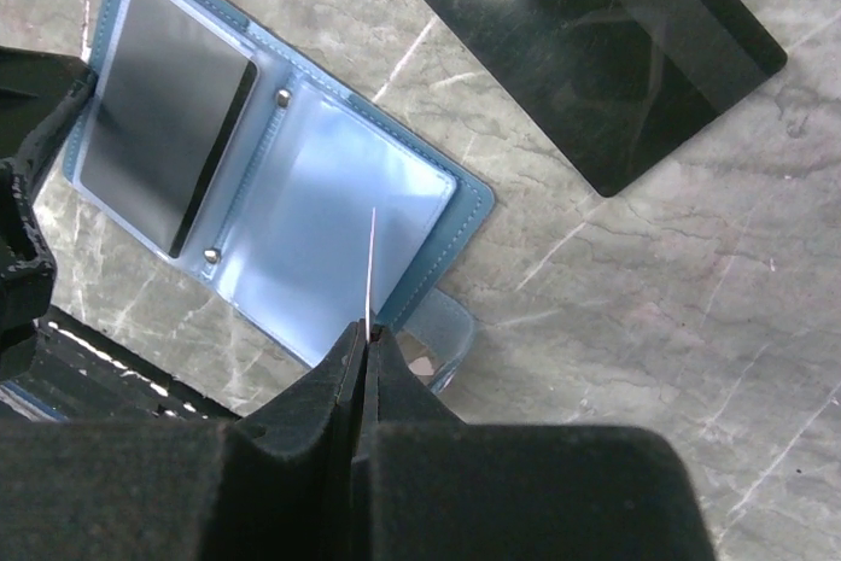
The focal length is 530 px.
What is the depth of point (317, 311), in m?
0.20
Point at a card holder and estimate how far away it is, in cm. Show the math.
Position in the image: (243, 168)
Endpoints: (91, 59), (473, 329)
Size in pixels = sqrt((473 - 91)**2 + (329 - 59)**2) = 468 px
True size ~ 17.5 cm
Distance = focal length * true size / size in pixels = 530 * 17.5 / 468 = 19.8 cm
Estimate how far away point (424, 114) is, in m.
0.17
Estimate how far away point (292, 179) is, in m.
0.19
